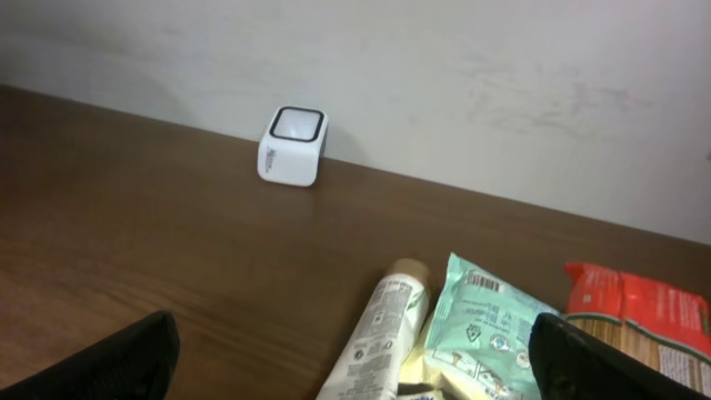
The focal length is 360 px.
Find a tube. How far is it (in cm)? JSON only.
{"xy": [361, 379], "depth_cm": 24.0}
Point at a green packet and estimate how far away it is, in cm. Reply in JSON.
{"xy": [487, 312], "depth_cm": 25.2}
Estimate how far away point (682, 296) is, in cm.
24.7
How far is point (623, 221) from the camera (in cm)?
57.2
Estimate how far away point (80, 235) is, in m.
0.39
